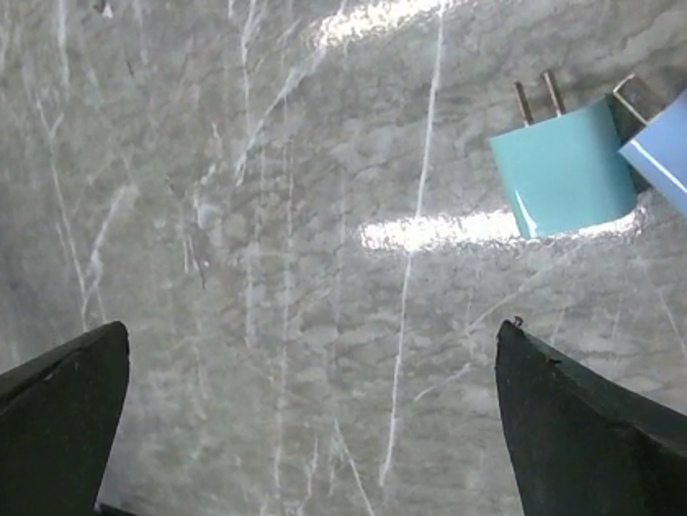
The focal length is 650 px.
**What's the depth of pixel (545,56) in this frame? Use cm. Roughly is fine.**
Roughly 25 centimetres.

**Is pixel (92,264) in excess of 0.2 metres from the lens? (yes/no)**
Yes.

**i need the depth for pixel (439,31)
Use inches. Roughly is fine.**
Roughly 10 inches.

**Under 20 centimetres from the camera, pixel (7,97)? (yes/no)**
No.

